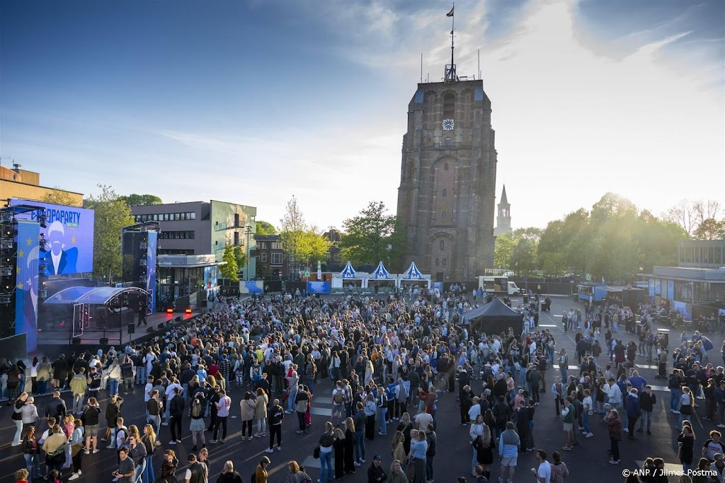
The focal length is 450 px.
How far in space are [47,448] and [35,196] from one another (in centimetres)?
5318

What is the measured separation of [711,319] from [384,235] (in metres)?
38.3

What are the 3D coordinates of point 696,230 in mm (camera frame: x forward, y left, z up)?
(66250, -48714, 1550)

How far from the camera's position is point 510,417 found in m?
11.3

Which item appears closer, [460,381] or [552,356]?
[460,381]

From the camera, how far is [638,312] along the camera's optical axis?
109ft

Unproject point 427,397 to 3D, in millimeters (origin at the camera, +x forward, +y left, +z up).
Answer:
(11555, -1667, -3964)

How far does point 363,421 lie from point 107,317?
21641 millimetres

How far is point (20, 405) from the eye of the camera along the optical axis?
34.5 ft

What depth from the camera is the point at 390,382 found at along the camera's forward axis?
1261 cm

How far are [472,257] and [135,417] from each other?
4805 cm

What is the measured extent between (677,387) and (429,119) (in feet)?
168

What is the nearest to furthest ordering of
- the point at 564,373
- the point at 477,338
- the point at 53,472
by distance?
1. the point at 53,472
2. the point at 564,373
3. the point at 477,338

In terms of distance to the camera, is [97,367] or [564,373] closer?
[97,367]

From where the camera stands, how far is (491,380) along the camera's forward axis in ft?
41.0

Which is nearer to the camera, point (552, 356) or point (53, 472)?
point (53, 472)

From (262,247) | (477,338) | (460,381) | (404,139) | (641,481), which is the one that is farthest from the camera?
(262,247)

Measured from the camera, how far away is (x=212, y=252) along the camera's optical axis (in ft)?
193

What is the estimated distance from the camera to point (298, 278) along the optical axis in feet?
192

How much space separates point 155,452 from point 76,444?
5.67 feet

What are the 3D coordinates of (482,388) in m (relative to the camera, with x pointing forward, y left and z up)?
(16.27, -4.30, -5.28)

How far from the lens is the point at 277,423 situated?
10.5 metres

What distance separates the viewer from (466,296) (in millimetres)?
42469
